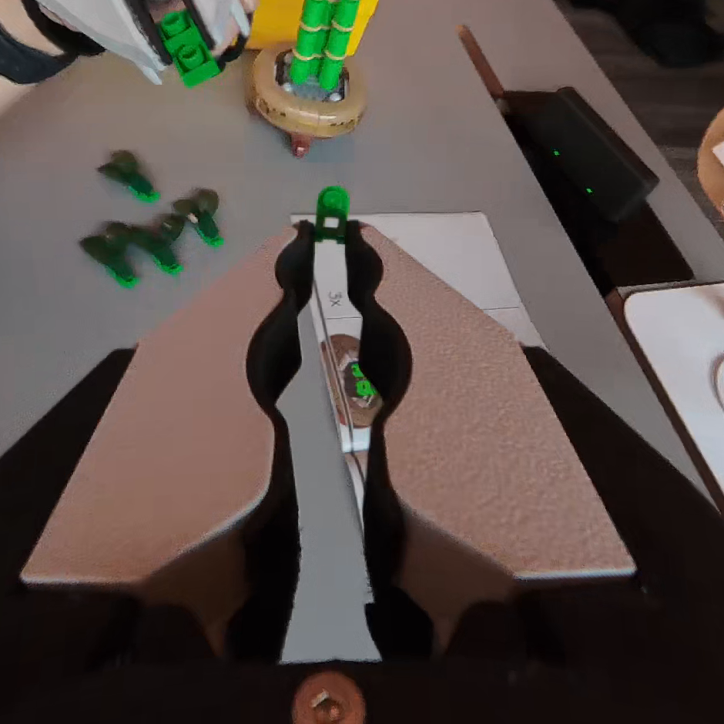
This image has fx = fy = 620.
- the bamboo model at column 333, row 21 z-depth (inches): 17.2
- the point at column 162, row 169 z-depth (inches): 18.5
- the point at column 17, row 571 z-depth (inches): 2.6
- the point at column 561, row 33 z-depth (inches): 28.8
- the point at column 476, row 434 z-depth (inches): 3.3
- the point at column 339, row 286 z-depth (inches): 18.3
